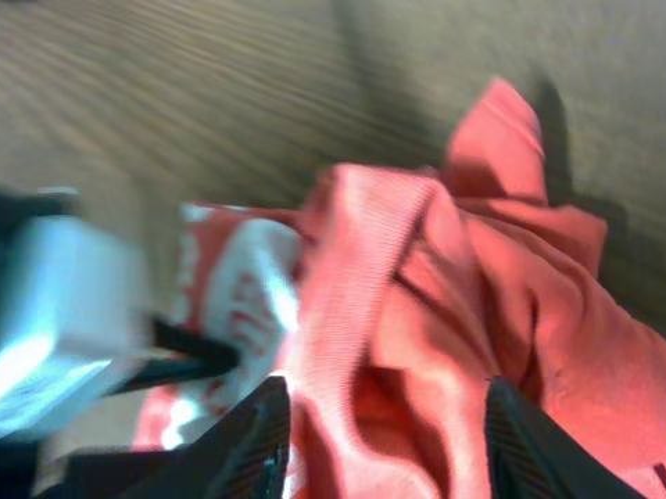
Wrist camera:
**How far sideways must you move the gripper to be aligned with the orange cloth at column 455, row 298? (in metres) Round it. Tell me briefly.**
Approximately 0.02m right.

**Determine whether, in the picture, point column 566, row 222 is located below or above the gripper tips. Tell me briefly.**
In the picture, point column 566, row 222 is above the gripper tips.

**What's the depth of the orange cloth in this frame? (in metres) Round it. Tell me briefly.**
Close to 0.15m.

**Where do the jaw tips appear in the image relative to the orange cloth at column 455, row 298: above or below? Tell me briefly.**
In the image, the jaw tips are below the orange cloth at column 455, row 298.

